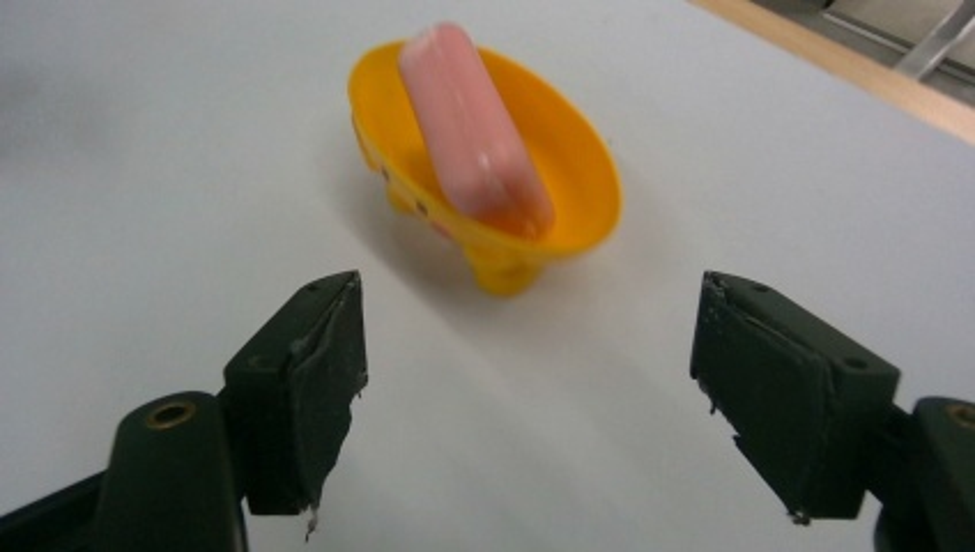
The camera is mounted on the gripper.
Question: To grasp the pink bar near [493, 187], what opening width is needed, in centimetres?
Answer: 2.9 centimetres.

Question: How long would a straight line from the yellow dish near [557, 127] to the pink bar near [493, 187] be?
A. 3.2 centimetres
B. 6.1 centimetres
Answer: B

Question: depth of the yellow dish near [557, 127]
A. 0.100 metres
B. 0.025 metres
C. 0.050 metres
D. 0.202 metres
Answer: D

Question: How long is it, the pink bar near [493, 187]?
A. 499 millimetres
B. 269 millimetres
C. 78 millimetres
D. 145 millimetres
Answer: C

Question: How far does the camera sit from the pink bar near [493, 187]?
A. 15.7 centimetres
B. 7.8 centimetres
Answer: A

